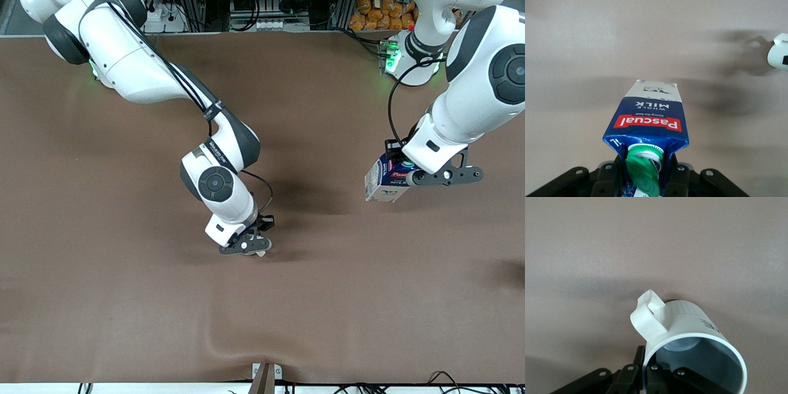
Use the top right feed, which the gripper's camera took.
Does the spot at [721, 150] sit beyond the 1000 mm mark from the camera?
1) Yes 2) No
2) No
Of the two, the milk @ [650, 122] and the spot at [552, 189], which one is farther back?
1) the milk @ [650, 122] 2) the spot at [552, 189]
1) the milk @ [650, 122]
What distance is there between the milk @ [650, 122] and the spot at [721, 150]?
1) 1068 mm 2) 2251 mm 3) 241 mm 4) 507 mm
4) 507 mm
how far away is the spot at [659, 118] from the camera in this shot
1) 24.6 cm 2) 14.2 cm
2) 14.2 cm
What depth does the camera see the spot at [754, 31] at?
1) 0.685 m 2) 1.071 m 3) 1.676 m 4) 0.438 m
4) 0.438 m
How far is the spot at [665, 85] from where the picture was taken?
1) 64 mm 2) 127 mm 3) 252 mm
3) 252 mm
